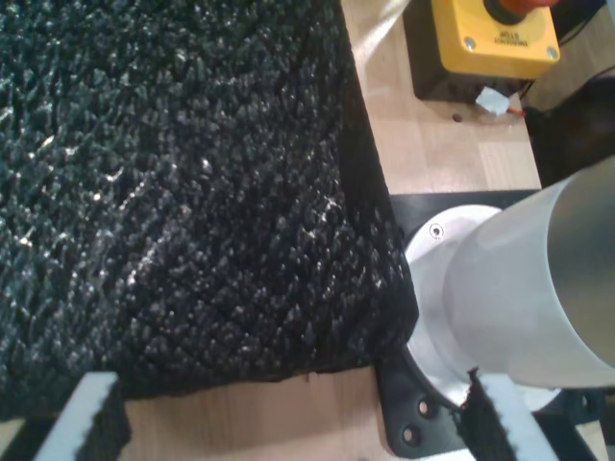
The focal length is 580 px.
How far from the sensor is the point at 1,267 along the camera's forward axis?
189 millimetres

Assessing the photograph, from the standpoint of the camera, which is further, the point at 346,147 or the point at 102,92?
the point at 346,147

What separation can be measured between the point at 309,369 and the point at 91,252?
0.089 m

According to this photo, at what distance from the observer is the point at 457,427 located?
0.312 m

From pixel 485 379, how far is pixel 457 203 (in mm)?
257

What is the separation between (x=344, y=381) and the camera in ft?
1.036

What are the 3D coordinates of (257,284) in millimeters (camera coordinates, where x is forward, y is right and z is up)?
(214, -19, -18)

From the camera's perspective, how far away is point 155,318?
0.653 feet

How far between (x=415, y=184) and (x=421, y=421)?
0.139 meters

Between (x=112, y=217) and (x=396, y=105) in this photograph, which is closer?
(x=112, y=217)

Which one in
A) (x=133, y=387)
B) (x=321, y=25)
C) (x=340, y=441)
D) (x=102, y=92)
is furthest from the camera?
(x=340, y=441)

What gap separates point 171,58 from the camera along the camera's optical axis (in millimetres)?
236

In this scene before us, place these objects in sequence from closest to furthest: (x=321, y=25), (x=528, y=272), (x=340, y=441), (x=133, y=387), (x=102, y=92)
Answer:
(x=133, y=387)
(x=102, y=92)
(x=528, y=272)
(x=321, y=25)
(x=340, y=441)

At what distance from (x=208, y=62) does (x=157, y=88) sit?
25 mm

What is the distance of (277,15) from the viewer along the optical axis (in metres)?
0.264

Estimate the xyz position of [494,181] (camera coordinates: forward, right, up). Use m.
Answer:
(0.382, 0.120, 0.034)

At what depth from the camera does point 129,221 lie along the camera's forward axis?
0.205m

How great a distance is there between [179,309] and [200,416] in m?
0.106

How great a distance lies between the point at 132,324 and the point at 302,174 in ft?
0.286

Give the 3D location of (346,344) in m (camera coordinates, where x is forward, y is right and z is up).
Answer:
(0.221, 0.014, -0.041)

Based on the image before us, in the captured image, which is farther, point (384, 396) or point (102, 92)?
point (384, 396)

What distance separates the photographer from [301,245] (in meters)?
0.224

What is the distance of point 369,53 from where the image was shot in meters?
0.378
